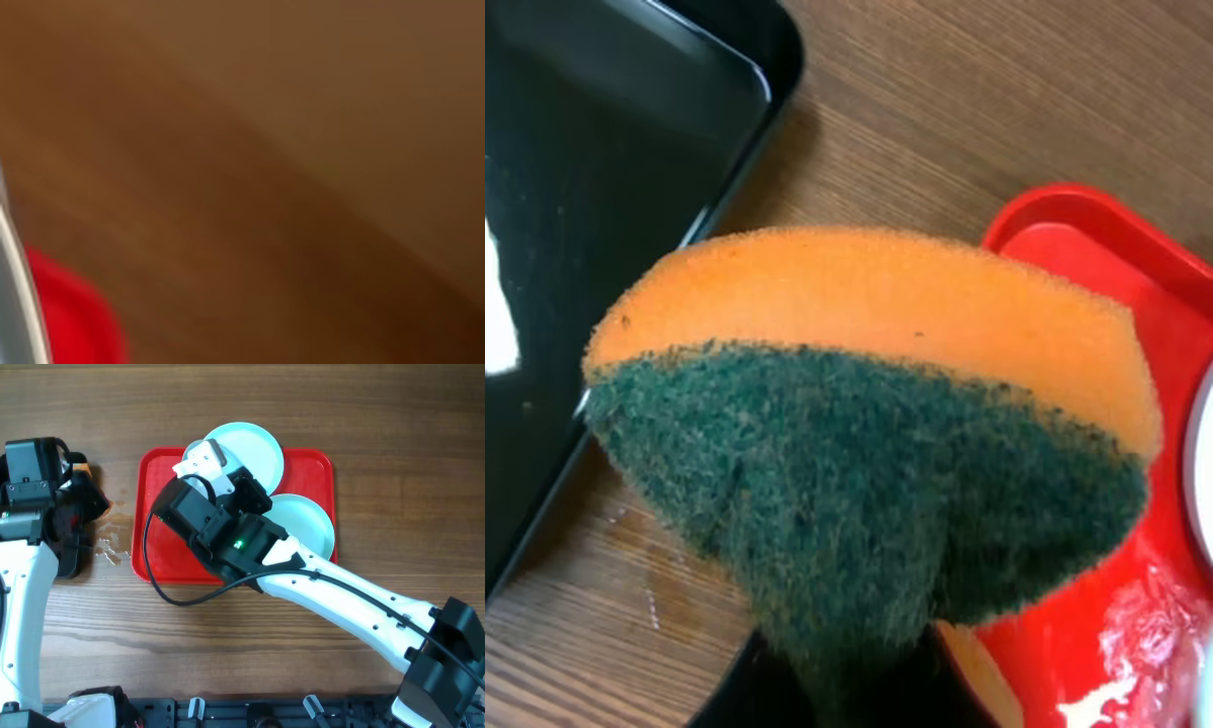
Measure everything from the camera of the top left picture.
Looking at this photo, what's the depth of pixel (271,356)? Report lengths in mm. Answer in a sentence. The z-distance from the camera to pixel (271,356) is 536 mm.
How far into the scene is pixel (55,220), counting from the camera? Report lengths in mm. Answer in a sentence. In camera coordinates, pixel (55,220) has a depth of 419 mm.
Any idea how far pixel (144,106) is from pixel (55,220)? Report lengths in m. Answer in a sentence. distance from pixel (144,106) to pixel (55,220) is roughly 0.142 m
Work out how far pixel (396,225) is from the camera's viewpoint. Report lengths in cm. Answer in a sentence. The distance from the camera to pixel (396,225) is 71.0 cm.
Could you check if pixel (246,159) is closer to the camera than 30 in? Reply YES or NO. YES
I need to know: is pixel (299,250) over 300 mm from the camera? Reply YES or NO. YES
